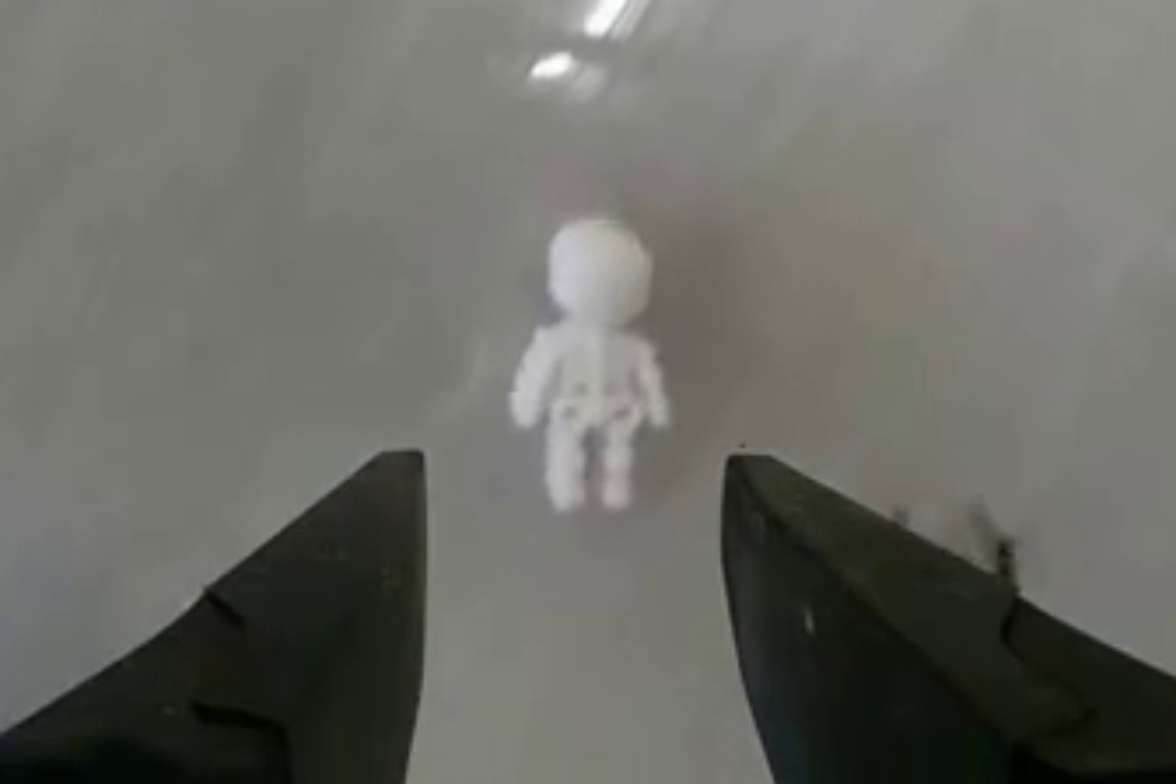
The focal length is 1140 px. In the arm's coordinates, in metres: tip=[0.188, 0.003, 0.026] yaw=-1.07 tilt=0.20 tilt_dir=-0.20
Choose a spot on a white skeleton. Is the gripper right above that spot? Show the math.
White skeleton: at (586, 386)
Spot straight below the gripper: (521, 404)
Offset right in the picture ≈ 0.008 m
Offset up in the picture ≈ 0.002 m
Picture right, in the arm's axes = (cos(yaw), sin(yaw)) = (cos(-1.07), sin(-1.07)) = (0.480, -0.877)
Picture up, in the arm's axes = (-sin(yaw), cos(yaw)) = (0.877, 0.480)
Move = offset right × picture right + offset up × picture up = 0.008 × (0.480, -0.877) + 0.002 × (0.877, 0.480) = (0.006, -0.006) m
Target = tip + move = (0.188, 0.003) + (0.006, -0.006) = (0.194, -0.003) m
Length of the move = √(0.006² + (-0.006)²) = 0.008 m
Lined up (within 0.02 m)? 0.008 < 0.02, so yes
